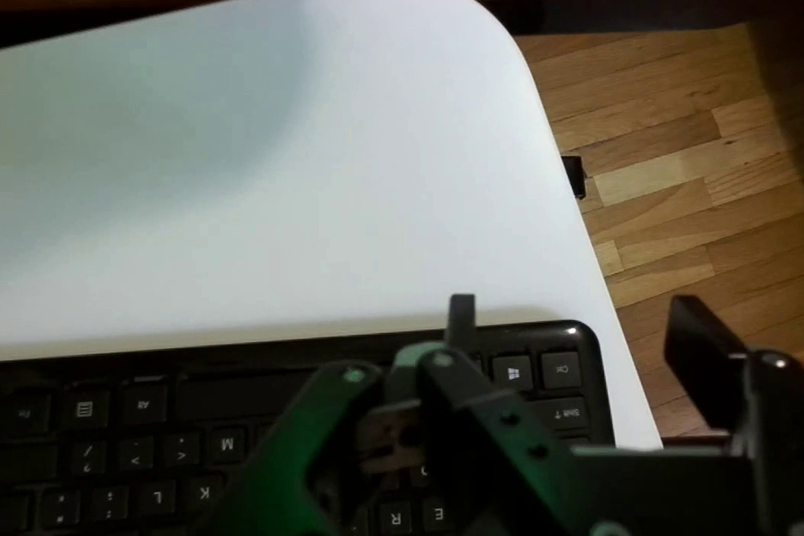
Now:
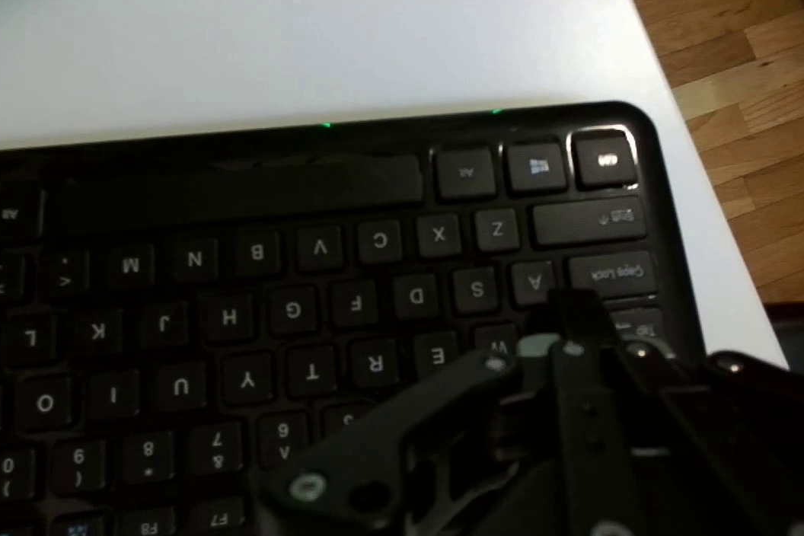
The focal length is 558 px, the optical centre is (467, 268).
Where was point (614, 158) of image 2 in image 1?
[566, 368]
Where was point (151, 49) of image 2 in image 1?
[237, 266]
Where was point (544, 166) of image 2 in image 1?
[517, 373]
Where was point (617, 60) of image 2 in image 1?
[574, 282]
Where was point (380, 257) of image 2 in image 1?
hidden
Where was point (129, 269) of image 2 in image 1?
[226, 447]
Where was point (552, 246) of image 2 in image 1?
hidden
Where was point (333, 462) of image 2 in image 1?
on the gripper
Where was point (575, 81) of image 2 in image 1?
[543, 297]
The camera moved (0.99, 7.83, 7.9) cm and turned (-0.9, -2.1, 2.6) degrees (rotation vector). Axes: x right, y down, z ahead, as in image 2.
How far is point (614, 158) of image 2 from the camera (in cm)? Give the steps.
In image 1: (566, 368)
Lens distortion: small
Without the rotation = (566, 368) rotated by (0.9, 2.1, -2.6) degrees = (591, 355)
Parallax in y = 355 - 158 = 197 px
Pixels from centre = 355 - 268 = 87 px
Depth = (focal length * move down - pixels from centre * move ahead) / parallax = (558 * 7.83 - 87 * 7.9) / 197 = (4369.14 - 687.3) / 197 = 3681.84 / 197 = 18.7 cm
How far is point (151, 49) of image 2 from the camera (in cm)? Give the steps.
In image 1: (237, 266)
Lens distortion: small
Without the rotation = (237, 266) rotated by (0.9, 2.1, -2.6) degrees = (261, 267)
Parallax in y = 267 - 49 = 218 px
Pixels from centre = 267 - 268 = -1 px
Depth = (focal length * move down - pixels from centre * move ahead) / parallax = (558 * 7.83 - (-1) * 7.9) / 218 = (4369.14 - (-7.9)) / 218 = 4377.04 / 218 = 20.1 cm
